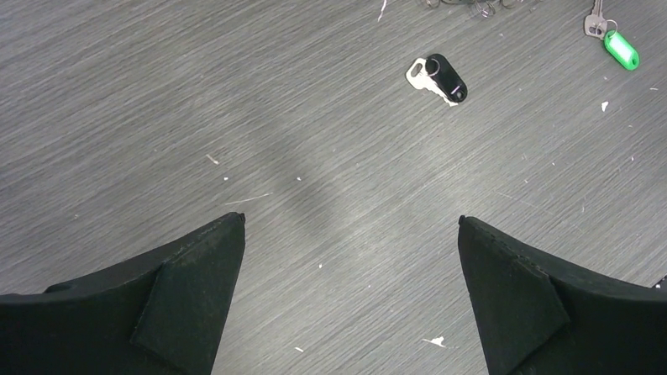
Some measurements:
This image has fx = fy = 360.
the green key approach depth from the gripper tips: 24.3 centimetres
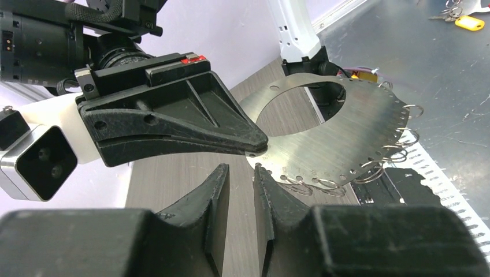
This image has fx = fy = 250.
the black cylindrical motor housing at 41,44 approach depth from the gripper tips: 9.5 centimetres
